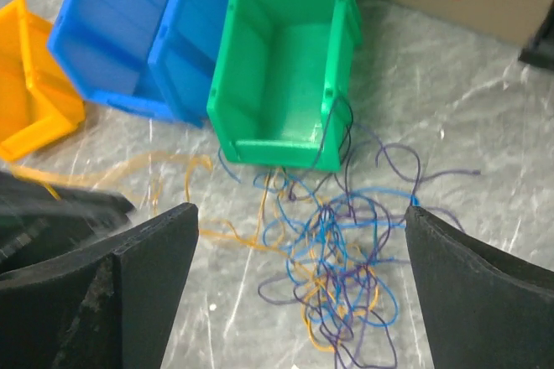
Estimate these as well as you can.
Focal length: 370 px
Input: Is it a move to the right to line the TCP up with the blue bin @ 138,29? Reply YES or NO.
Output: NO.
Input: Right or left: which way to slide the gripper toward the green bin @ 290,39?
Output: Left.
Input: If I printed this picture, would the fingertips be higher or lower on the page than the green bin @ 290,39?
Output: Lower.
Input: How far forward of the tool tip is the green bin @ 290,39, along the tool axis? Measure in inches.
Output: 11.6 in.
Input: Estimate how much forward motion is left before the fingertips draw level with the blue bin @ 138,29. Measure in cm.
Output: 34.4 cm.
